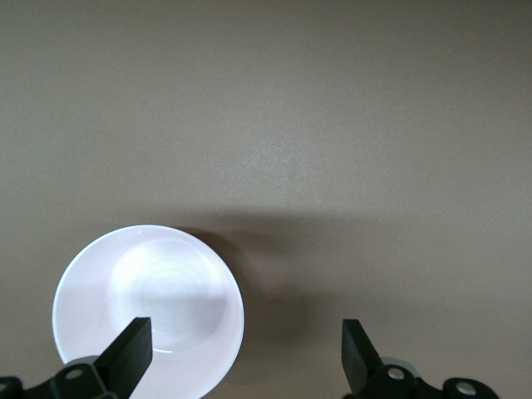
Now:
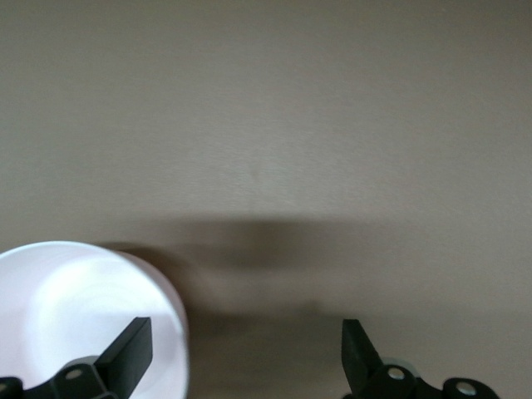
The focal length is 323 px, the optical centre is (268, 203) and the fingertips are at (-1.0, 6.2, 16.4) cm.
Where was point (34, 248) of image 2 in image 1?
[123, 231]
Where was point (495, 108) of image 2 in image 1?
[486, 132]
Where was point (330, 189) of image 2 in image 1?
[351, 192]
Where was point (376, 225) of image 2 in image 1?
[386, 222]
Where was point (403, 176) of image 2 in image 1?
[410, 184]
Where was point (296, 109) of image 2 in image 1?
[326, 126]
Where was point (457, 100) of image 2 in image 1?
[456, 124]
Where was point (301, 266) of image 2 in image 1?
[325, 253]
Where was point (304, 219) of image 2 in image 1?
[330, 215]
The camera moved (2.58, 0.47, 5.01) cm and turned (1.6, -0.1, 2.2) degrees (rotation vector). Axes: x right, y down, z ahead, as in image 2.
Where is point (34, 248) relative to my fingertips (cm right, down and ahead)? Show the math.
In image 1: (123, 231)
Lens distortion: small
Without the rotation = (123, 231) rotated by (-1.6, 0.1, -2.2) degrees = (125, 246)
Shift in x = 125 - 34 = 91 px
Pixels from centre = 125 - 268 = -143 px
Depth = (focal length * move right - pixels from centre * move ahead) / shift = (323 * 2.58 - (-143) * 5.01) / 91 = (833.34 - (-716.43)) / 91 = 1549.77 / 91 = 17.0 cm
Right of the camera ~ -12.5 cm
Down from the camera ~ 2.4 cm
From the fingertips = (right, down, depth) - fingertips = (-12.5, 2.4, 17.0) - (-1.0, 6.2, 16.4) = (-11.5, -3.8, 0.6) cm
Between the fingers? no
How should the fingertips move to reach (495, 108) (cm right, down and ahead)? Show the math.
In image 1: (486, 132)
Lens distortion: small
Without the rotation = (486, 132) rotated by (-1.6, 0.1, -2.2) degrees = (483, 133)
Shift in y = 133 - 108 = 25 px
Pixels from centre = 133 - 203 = -70 px
Depth = (focal length * move down - pixels from centre * move ahead) / shift = (323 * 0.47 - (-70) * 5.01) / 25 = (151.81 - (-350.7)) / 25 = 502.51 / 25 = 20.1 cm
Right of the camera ~ 14.3 cm
Down from the camera ~ -6.0 cm
From the fingertips = (right, down, depth) - fingertips = (14.3, -6.0, 20.1) - (-1.0, 6.2, 16.4) = (15.3, -12.2, 3.7) cm
Between the fingers? no
